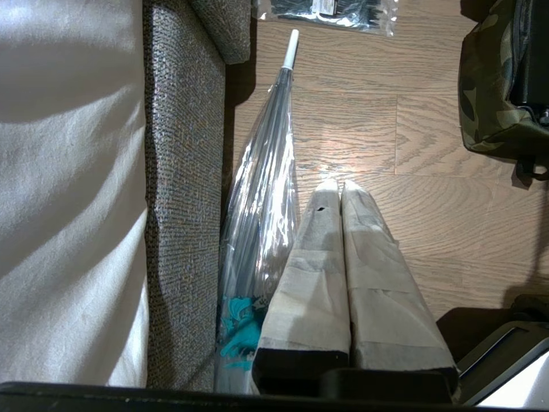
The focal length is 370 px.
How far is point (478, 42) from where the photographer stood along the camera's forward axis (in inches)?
20.07

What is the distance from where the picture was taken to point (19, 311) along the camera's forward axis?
0.578 feet

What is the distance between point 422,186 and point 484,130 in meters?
0.124

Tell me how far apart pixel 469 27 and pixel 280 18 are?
1.004 feet

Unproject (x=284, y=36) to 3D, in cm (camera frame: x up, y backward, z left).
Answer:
(27.7, -61.3, -1.7)

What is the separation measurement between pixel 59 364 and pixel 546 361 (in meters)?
0.388

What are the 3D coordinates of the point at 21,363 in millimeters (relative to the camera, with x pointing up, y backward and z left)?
(-72, -178, 116)

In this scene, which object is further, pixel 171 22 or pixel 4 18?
pixel 171 22

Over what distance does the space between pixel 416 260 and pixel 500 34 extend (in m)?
0.342

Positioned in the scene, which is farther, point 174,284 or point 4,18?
point 174,284

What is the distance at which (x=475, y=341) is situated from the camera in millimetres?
572

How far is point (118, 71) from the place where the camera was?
23.7cm

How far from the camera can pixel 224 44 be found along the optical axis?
0.426 meters

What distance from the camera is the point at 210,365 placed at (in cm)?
44.4

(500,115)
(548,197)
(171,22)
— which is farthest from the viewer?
(548,197)

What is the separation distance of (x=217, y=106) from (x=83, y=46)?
256 mm

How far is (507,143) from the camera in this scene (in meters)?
0.502

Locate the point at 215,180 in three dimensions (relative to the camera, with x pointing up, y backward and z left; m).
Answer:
(0.030, -0.458, 0.070)

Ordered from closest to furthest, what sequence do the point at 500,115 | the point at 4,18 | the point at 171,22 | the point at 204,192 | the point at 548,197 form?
the point at 4,18
the point at 171,22
the point at 204,192
the point at 500,115
the point at 548,197

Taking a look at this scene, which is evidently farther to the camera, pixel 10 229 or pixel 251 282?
pixel 251 282

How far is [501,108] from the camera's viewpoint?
0.458m

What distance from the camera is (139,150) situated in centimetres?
26.9

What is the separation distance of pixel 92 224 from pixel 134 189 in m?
0.051
